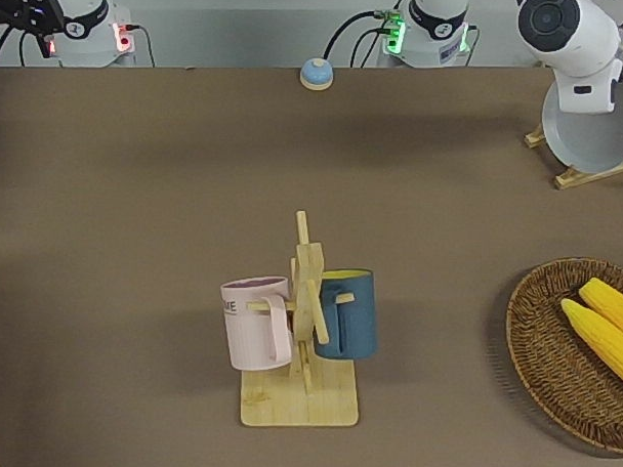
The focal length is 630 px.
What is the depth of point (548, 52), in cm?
74.0
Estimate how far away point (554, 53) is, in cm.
73.9
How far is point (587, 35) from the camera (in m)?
0.723
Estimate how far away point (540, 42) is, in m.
0.737
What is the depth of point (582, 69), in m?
0.802
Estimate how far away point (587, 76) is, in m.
0.824
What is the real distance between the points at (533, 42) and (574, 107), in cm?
15.8
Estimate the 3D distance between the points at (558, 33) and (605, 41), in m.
0.080
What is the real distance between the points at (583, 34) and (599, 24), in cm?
3.5
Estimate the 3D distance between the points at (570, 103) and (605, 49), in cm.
9.3
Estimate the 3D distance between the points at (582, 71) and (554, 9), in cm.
12.7
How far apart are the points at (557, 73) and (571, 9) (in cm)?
15.7
